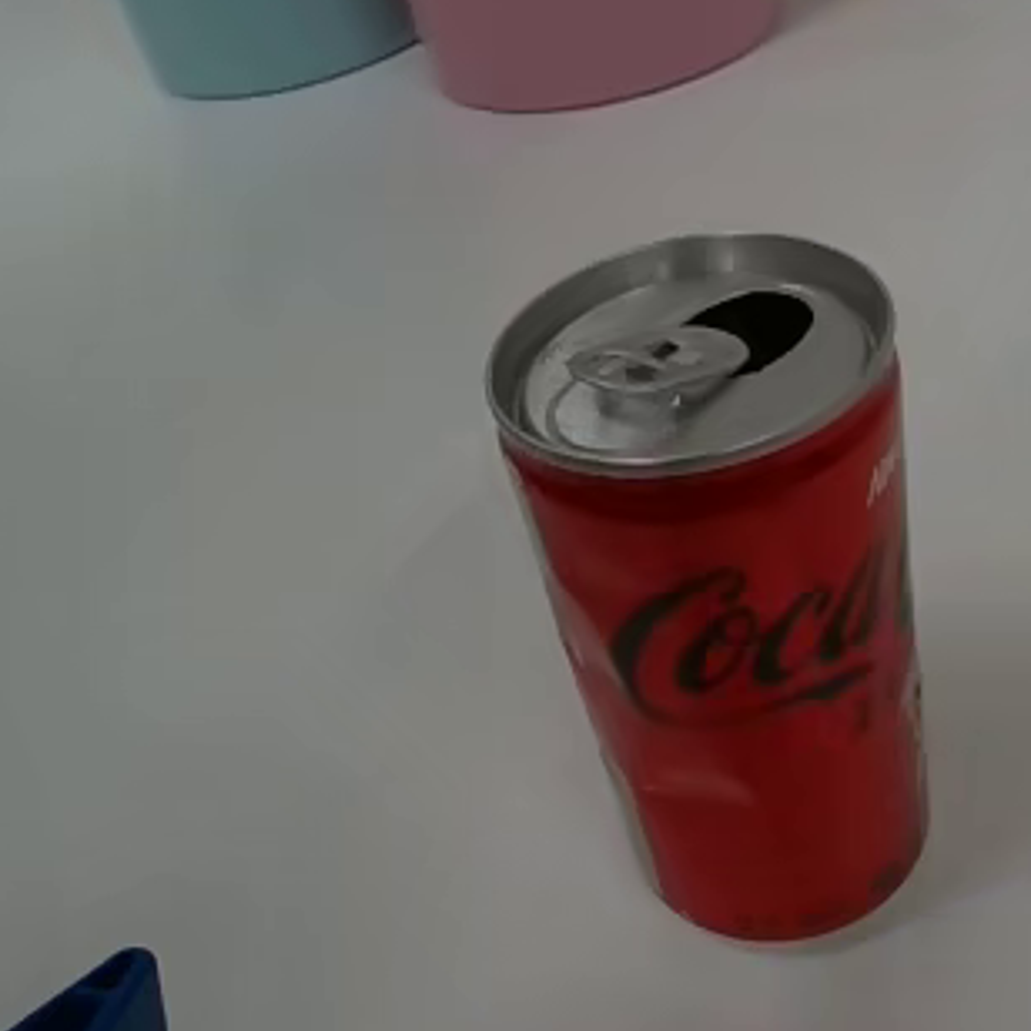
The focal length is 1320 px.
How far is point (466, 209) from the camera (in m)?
0.448
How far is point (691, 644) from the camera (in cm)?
16.9
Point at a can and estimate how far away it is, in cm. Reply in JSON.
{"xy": [711, 493], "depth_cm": 15.3}
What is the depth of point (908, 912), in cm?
21.8
